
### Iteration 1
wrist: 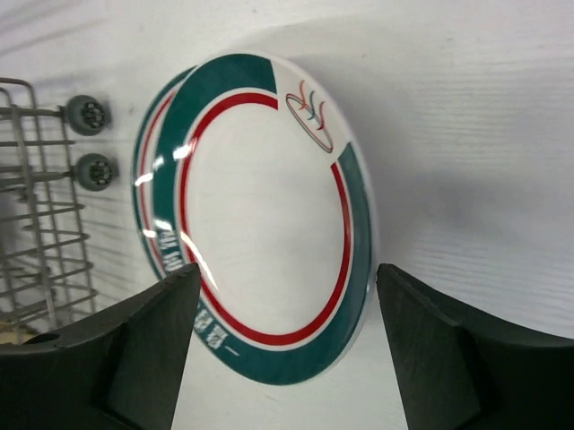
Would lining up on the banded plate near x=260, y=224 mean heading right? no
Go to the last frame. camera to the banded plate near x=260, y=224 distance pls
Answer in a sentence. That's 23.8 centimetres.

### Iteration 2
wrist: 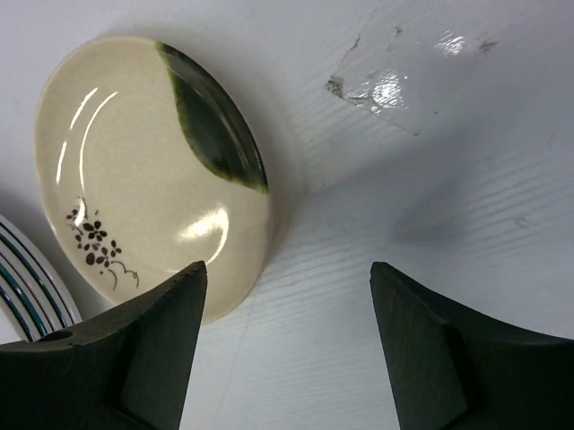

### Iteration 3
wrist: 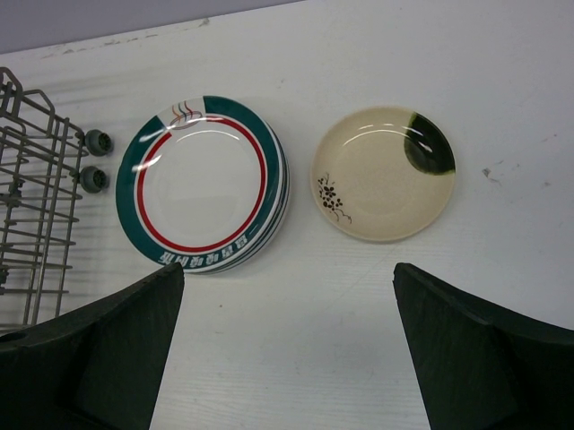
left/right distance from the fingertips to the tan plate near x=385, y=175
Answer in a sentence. That's 10.7 centimetres right.
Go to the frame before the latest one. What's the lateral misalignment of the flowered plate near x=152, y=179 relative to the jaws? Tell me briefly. 7.4 centimetres left, approximately.
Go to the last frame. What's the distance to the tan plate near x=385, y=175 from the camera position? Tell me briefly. Approximately 38.7 centimetres.
